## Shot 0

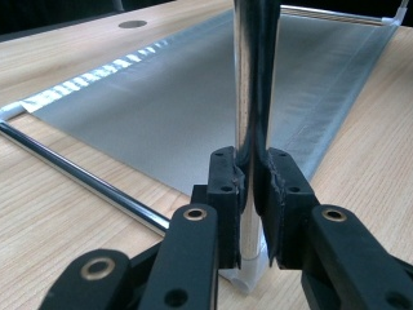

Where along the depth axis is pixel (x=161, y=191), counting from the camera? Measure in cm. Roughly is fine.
About 19 centimetres
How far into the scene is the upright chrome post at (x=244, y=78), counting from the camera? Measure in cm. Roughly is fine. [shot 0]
About 7 centimetres
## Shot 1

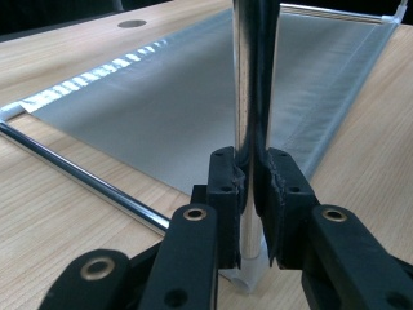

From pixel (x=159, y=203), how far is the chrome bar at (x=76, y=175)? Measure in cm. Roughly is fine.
About 7 centimetres
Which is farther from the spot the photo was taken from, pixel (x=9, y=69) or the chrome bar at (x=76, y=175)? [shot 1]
Pixel (x=9, y=69)
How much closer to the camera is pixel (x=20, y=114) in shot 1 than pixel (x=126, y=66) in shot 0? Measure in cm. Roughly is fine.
7 centimetres
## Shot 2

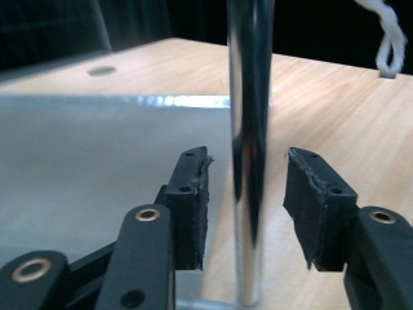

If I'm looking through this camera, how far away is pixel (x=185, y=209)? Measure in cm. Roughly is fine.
About 8 centimetres
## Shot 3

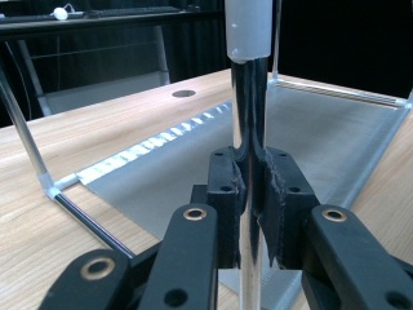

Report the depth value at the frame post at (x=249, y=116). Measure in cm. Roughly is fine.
About 9 centimetres
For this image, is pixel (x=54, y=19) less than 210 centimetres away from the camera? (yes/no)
Yes
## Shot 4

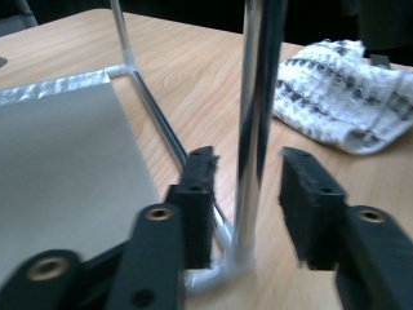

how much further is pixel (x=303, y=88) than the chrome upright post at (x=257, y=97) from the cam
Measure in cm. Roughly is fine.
About 16 centimetres
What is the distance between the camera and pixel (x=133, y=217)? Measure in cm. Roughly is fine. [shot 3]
About 27 centimetres
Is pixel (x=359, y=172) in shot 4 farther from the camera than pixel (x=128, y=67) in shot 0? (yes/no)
No
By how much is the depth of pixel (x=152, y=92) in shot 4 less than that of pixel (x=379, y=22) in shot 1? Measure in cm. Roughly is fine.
13 centimetres
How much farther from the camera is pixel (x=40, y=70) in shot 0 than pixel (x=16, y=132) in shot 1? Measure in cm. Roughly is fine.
12 centimetres
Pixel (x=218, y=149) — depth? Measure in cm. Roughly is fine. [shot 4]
About 22 centimetres
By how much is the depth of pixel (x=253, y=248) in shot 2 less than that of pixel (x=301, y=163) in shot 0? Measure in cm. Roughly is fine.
8 centimetres
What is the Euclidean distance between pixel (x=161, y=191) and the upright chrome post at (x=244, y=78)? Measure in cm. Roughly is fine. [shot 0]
About 13 centimetres
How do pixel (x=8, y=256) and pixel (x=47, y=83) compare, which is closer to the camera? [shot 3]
Pixel (x=8, y=256)
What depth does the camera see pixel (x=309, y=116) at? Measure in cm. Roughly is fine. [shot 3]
About 45 centimetres
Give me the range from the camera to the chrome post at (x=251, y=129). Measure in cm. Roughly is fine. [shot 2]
About 9 centimetres
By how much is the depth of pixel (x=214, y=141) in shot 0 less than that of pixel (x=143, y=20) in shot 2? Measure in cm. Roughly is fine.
191 centimetres
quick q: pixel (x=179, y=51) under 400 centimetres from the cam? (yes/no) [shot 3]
Yes
